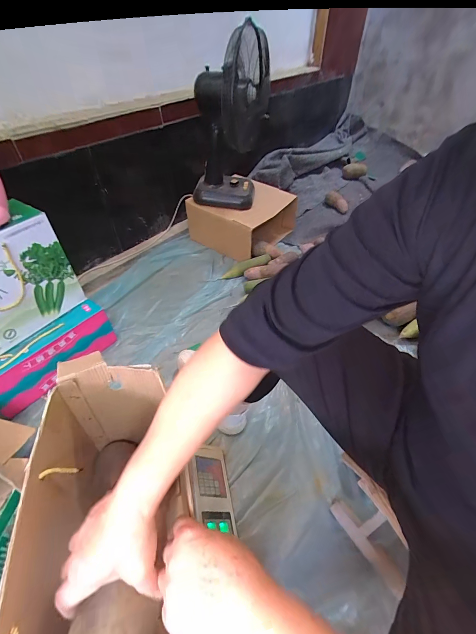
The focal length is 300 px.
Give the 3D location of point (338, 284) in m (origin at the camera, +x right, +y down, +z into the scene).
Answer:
(0.086, -0.028, 0.256)

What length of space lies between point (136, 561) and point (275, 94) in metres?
1.842

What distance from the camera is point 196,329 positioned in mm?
981

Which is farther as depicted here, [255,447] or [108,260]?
[108,260]

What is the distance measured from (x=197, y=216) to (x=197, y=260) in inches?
7.10

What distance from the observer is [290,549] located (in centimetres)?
58.3

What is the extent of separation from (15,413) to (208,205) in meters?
0.967

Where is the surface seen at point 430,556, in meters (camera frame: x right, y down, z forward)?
(0.201, 0.251, 0.312)

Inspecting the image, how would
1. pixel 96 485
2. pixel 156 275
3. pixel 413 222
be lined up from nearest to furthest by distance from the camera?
pixel 413 222
pixel 96 485
pixel 156 275

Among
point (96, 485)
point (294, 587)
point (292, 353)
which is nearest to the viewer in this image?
point (292, 353)

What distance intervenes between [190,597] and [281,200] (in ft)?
4.219

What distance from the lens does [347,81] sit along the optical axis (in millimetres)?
2136

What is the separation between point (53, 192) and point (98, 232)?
0.807ft

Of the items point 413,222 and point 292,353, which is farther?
point 292,353

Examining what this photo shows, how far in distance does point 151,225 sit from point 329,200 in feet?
3.242

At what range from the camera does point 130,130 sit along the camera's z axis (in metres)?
1.032

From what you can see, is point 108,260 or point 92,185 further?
point 108,260

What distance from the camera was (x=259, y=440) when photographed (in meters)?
0.713

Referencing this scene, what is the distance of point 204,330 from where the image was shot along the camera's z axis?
3.191ft

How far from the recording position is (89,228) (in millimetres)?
1194

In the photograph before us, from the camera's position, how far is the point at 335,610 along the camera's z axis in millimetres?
516

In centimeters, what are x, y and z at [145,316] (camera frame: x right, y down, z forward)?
(-32.2, -0.1, 103.9)

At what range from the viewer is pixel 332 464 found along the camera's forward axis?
0.691 meters
